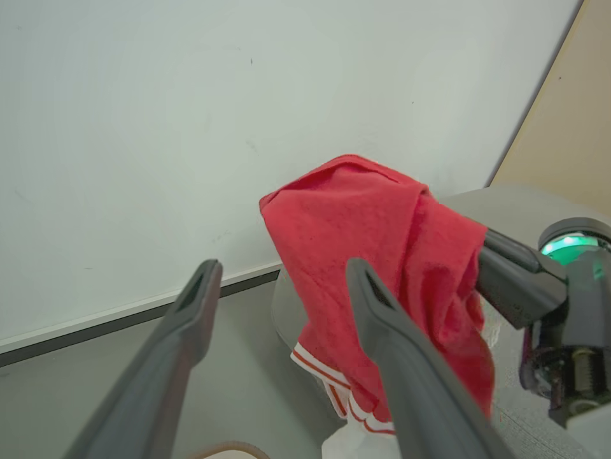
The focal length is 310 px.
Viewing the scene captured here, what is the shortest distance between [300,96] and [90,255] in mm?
564

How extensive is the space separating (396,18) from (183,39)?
1.751 ft

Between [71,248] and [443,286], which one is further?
[71,248]

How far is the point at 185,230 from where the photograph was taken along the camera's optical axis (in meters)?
0.694

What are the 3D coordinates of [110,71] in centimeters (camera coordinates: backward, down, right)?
(-46.8, -25.1, -30.9)

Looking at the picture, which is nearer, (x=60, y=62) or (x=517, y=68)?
(x=60, y=62)

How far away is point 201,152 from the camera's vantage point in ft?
2.064

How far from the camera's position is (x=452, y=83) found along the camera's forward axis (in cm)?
105.9

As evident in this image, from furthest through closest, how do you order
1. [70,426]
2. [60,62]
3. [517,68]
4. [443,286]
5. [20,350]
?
[517,68], [20,350], [70,426], [60,62], [443,286]

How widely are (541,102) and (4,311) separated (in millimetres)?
1887

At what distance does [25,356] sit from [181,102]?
0.622m

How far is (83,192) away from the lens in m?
0.520

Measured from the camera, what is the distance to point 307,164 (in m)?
0.833

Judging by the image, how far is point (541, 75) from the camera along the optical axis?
1.447m

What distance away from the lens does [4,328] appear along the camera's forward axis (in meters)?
0.529

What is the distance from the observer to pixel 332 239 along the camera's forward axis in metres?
0.175

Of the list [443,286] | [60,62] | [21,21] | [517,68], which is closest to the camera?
[443,286]

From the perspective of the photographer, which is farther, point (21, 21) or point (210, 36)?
point (210, 36)

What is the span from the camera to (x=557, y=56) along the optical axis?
1297mm

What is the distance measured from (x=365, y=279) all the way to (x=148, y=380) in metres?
0.064

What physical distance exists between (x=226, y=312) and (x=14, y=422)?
1.614ft

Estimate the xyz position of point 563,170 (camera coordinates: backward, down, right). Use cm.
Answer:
(-124.5, -22.2, 97.5)

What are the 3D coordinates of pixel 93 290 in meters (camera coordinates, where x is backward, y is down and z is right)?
(-0.617, 0.130, -0.454)
